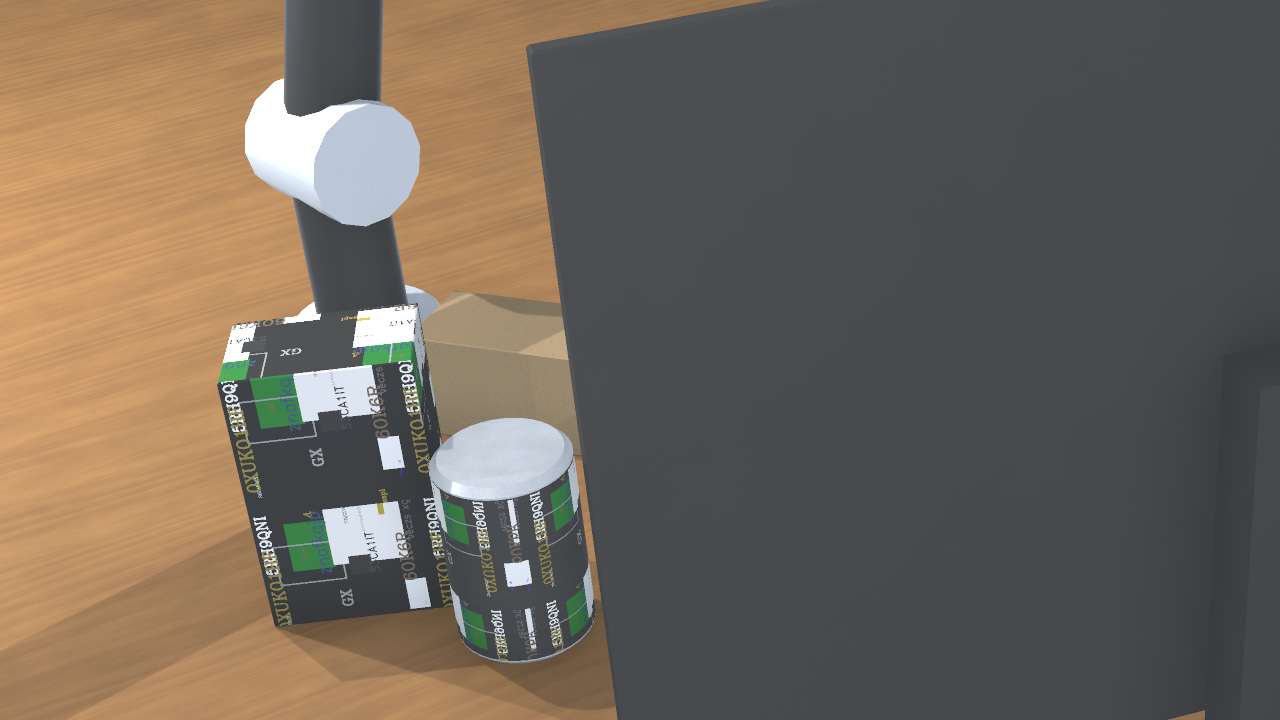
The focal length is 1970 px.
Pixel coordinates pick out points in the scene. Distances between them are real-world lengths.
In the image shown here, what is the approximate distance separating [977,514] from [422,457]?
0.408m

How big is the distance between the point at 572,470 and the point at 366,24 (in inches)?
14.06

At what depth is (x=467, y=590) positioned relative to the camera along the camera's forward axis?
1.008 metres

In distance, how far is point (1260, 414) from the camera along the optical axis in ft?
2.189

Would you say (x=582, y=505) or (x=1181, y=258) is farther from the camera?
(x=582, y=505)

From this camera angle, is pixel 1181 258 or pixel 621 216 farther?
pixel 1181 258

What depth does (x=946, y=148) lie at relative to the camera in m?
0.620

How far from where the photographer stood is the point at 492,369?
1.191 m

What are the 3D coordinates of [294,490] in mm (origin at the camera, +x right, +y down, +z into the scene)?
(-181, 68, 1032)

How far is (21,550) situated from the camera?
116.8 cm

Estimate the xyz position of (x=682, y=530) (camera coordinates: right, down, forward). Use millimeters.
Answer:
(14, 57, 663)

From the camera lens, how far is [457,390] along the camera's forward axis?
1.211 metres

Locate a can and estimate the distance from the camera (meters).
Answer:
[513,539], 0.983 meters

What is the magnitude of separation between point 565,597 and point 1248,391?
43.5 centimetres

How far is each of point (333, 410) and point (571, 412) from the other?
207mm

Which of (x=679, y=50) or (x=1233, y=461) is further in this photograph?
(x=1233, y=461)

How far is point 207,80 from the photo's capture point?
1.834 meters

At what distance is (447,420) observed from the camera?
4.025ft
